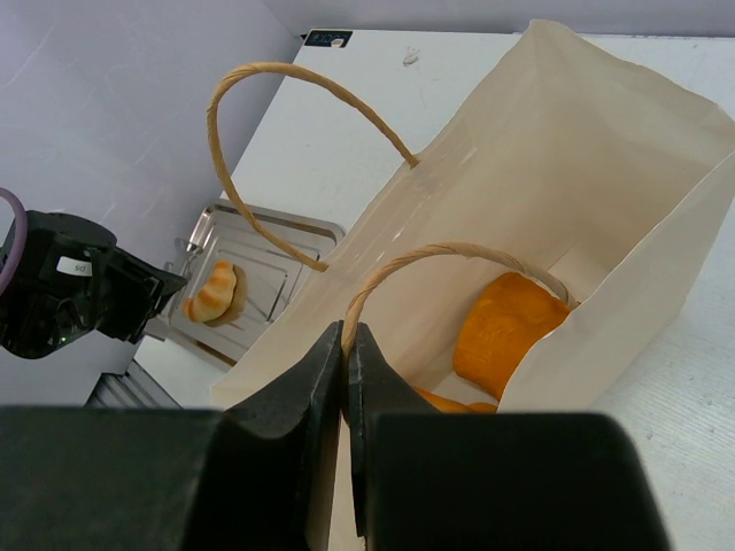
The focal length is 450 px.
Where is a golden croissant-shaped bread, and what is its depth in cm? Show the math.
Location: (213, 299)
Opposite edges: (193, 320), (233, 270)
Span in pixels = √((233 - 193)² + (320 - 270)²) = 64 px
Actual span ≈ 10.1 cm
Depth = focal length · actual span / span in pixels = 450 · 10.1 / 64 = 71.0 cm
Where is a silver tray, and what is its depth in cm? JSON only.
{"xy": [223, 235], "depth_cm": 78.8}
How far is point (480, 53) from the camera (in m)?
0.63
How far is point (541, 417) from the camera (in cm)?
3.5
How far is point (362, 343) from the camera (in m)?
0.12
